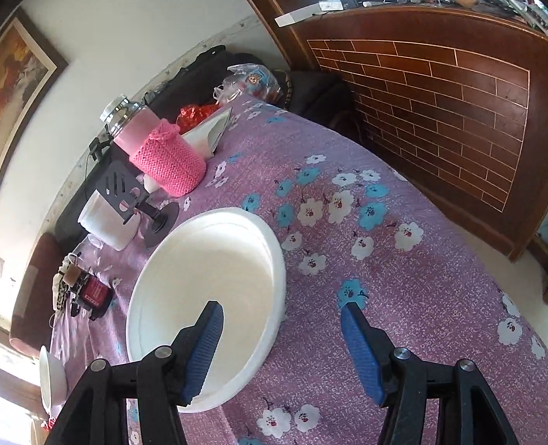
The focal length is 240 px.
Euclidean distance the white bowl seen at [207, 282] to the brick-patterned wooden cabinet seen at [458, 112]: 74.4 cm.
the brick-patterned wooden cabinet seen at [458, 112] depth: 46.9 cm.
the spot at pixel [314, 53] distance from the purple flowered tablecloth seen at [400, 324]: 123.9 cm.
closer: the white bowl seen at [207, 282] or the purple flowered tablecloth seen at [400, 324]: The purple flowered tablecloth.
